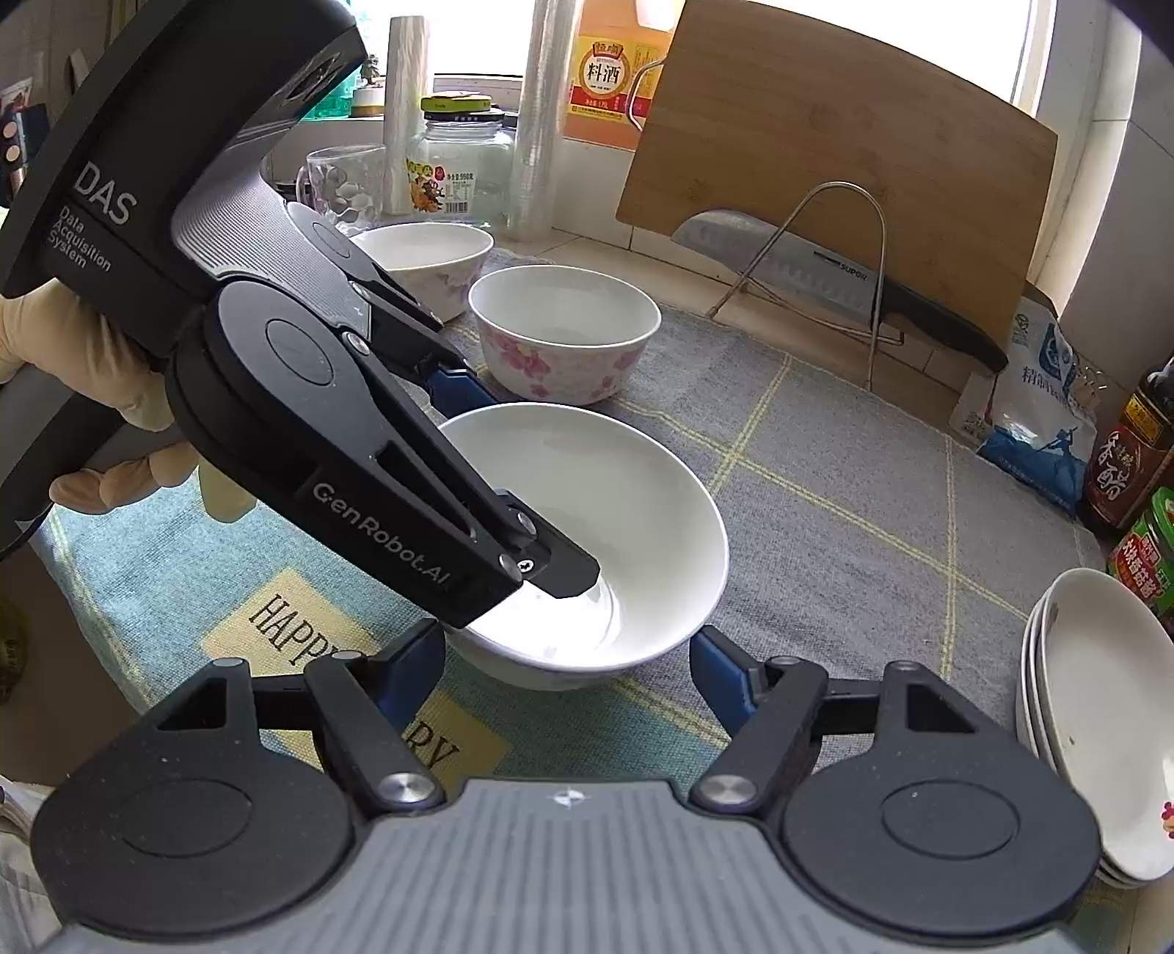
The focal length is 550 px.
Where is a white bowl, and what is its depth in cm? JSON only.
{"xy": [588, 323], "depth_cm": 33.1}
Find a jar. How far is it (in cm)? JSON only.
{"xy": [462, 153], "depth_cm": 44.7}
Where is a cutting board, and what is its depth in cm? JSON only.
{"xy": [772, 104], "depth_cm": 33.8}
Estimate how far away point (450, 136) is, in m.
0.44
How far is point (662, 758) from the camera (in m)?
0.17
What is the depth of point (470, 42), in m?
0.59
